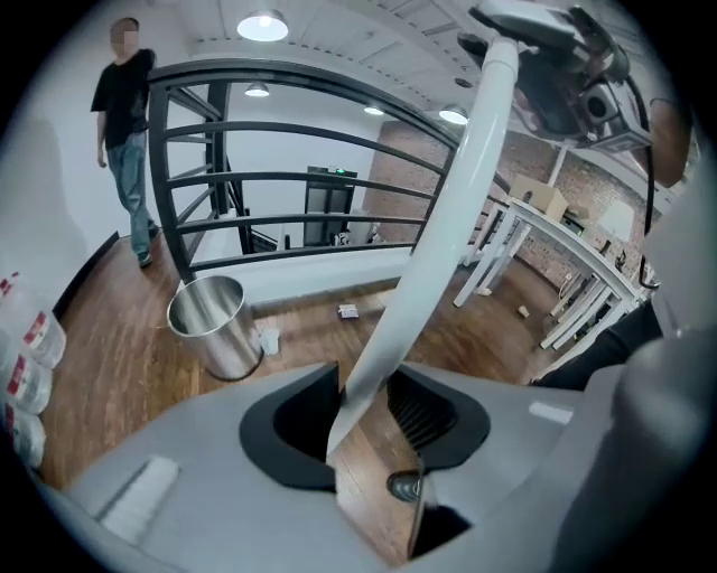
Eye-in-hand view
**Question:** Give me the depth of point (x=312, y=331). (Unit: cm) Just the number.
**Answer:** 72.0

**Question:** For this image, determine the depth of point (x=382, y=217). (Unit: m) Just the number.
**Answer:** 0.909

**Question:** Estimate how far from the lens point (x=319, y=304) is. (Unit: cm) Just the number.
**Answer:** 85.6

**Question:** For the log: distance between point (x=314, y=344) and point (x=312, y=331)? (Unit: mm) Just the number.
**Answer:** 64

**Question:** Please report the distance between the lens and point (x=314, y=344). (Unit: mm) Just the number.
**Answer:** 674

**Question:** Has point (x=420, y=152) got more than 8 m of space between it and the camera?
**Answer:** No

